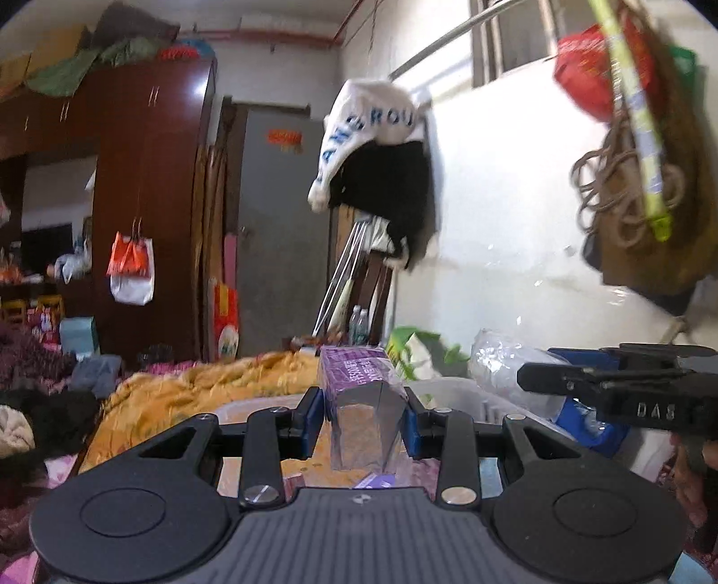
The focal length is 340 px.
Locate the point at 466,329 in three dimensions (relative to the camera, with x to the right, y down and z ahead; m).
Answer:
(0.386, 0.037, 1.159)

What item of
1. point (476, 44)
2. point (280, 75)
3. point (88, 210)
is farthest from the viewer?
point (280, 75)

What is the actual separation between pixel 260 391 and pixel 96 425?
588 millimetres

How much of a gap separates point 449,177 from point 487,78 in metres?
0.443

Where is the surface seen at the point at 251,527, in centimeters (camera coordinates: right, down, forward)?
(-1.9, 3.7, 4.9)

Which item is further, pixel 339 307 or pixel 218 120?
pixel 218 120

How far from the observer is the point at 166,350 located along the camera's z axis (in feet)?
6.768

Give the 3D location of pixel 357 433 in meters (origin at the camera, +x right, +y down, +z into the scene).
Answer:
(0.000, 0.047, 0.131)

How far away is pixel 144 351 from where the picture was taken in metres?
2.023

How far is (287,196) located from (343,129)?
1.490 m

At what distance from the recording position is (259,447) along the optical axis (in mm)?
80

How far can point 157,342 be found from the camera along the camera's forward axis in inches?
81.08

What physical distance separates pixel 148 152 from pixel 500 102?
7.006 feet

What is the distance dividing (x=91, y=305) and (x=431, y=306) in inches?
88.36

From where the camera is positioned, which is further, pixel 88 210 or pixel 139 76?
pixel 88 210

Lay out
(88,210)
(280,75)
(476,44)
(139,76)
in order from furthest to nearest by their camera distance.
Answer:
(280,75) → (88,210) → (139,76) → (476,44)

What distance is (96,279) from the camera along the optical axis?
70.67 inches

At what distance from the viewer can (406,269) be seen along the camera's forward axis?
153.9 centimetres

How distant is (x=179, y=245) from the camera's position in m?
2.007

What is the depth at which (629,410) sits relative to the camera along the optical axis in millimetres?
119

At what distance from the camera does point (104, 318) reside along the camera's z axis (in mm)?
1866

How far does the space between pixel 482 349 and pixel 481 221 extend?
3.141 feet

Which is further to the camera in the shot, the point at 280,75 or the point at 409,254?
the point at 280,75
